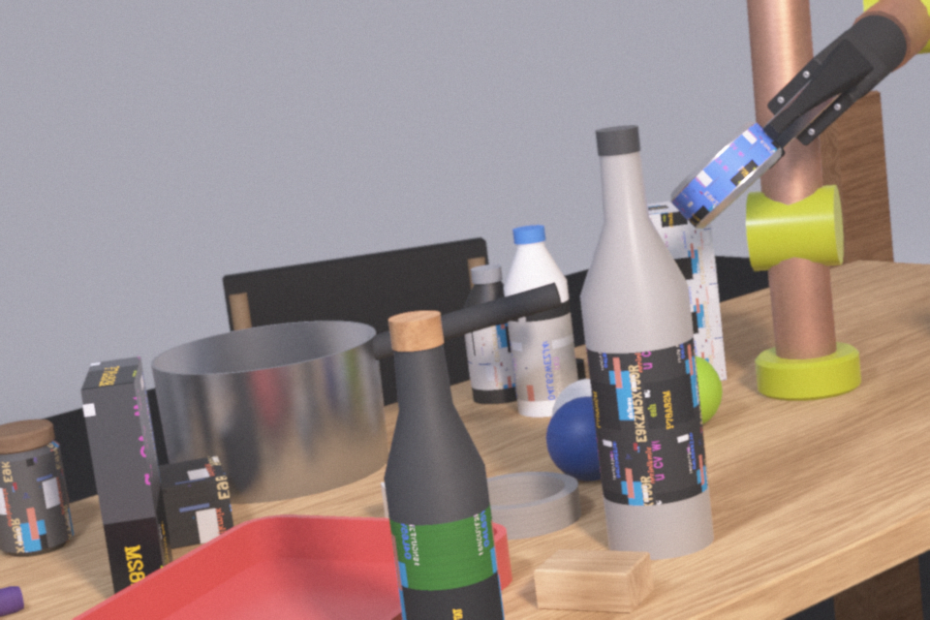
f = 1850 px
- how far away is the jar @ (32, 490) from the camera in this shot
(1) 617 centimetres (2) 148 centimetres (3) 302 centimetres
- 2
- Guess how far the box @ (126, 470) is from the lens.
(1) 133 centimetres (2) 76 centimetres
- 1
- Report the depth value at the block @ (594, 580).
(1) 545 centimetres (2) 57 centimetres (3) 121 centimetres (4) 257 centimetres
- 3
